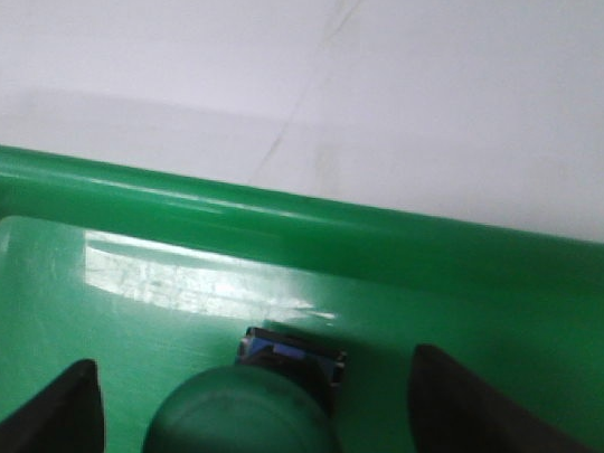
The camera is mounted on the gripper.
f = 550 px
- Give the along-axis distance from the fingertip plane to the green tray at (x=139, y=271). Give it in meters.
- 0.076 m
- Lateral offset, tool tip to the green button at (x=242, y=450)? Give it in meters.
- 0.004 m left
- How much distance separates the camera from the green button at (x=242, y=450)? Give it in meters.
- 0.100 m
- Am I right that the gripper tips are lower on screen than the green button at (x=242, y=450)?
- no
